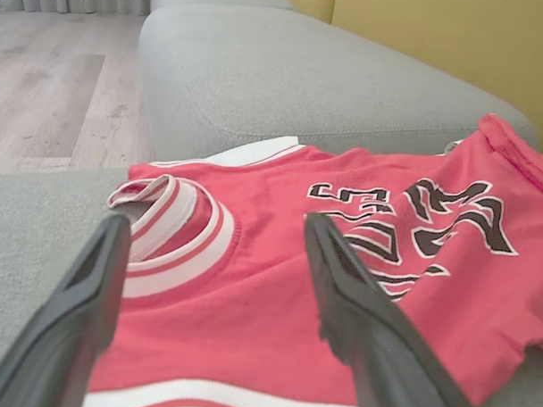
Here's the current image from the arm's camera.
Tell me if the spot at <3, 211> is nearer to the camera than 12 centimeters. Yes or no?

no

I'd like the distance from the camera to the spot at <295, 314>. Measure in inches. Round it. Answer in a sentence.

In this image, the depth of the spot at <295, 314> is roughly 8 inches.

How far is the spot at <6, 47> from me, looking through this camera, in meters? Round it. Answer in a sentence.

The depth of the spot at <6, 47> is 2.10 meters.

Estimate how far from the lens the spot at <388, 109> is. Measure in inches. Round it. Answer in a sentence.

From the lens, the spot at <388, 109> is about 26 inches away.

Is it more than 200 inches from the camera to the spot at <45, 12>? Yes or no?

no

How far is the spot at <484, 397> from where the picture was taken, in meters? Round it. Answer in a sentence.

From the viewpoint of this photo, the spot at <484, 397> is 0.19 meters away.

